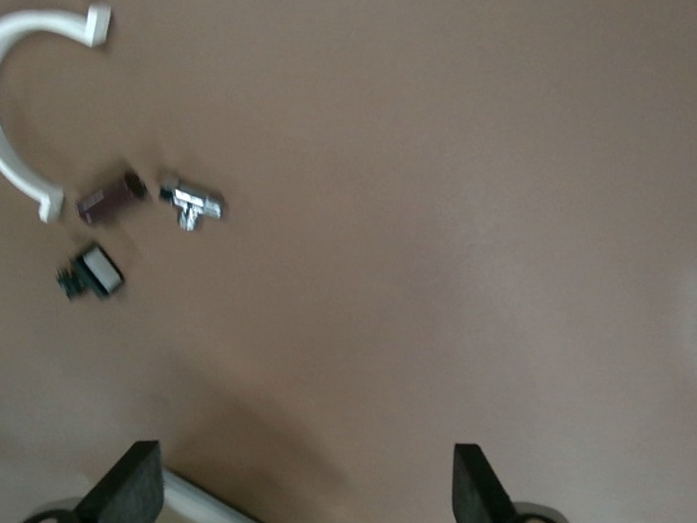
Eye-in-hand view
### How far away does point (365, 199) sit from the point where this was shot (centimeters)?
47 cm

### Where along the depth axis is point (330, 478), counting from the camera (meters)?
0.63 m

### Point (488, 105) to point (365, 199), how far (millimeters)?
135 mm

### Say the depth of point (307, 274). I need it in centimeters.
51 cm

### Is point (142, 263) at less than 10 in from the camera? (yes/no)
No

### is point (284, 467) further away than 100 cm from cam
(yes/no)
No

